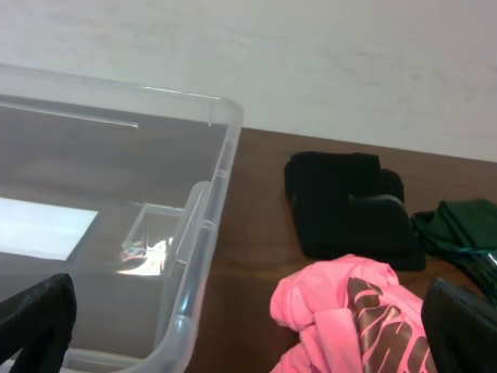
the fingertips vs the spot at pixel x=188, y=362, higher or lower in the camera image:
higher
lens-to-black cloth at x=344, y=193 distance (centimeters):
40.1
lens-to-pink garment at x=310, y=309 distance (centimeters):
25.4
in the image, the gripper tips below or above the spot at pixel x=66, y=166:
below
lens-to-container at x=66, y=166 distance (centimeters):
37.2
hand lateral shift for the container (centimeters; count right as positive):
-19.4
